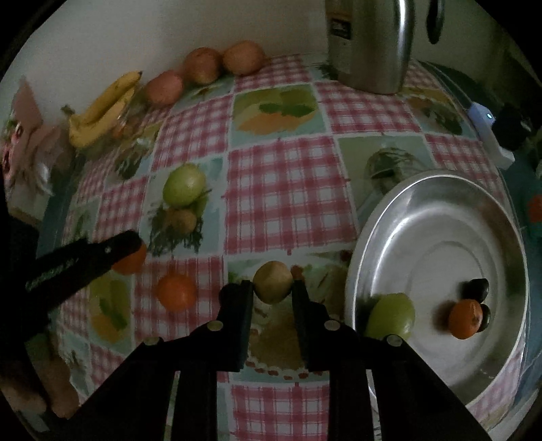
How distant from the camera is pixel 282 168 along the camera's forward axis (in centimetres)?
20.8

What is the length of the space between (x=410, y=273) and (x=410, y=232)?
3.8 cm

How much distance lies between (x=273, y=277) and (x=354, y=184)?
0.130 meters

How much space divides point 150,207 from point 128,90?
284 mm

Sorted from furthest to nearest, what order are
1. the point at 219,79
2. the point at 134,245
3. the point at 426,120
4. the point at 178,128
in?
1. the point at 219,79
2. the point at 178,128
3. the point at 426,120
4. the point at 134,245

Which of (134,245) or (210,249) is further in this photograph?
(210,249)

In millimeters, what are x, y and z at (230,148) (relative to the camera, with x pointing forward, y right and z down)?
(231, -47, -100)

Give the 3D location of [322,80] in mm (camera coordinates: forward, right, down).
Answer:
(246, 80, -229)

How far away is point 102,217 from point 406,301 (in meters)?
0.397

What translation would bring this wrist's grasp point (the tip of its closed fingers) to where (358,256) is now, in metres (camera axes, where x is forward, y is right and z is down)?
(0.007, 0.061, -0.020)

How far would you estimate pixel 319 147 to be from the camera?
207mm

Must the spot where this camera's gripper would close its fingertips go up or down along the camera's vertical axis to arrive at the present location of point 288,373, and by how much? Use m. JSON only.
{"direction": "down", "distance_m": 0.084}

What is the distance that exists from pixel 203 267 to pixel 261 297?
9.5 cm

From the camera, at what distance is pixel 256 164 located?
216 mm

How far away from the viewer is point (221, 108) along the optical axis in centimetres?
25.9

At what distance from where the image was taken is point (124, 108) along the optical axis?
0.263 metres

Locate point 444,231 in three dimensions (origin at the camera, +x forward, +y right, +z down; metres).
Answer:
(0.151, 0.172, -0.001)

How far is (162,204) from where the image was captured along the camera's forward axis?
23.0 centimetres

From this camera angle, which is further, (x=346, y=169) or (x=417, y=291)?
(x=346, y=169)

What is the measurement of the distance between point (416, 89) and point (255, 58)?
0.270m

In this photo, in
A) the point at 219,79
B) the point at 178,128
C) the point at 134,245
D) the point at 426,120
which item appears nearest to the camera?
the point at 134,245

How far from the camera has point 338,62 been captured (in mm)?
210

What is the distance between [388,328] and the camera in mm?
115

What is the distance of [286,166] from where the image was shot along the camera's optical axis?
20.8 centimetres

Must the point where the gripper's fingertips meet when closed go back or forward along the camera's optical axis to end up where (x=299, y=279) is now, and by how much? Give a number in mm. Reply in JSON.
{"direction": "forward", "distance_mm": 43}

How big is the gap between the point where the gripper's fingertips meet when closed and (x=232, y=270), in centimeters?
6.7

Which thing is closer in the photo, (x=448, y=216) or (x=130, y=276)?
(x=448, y=216)
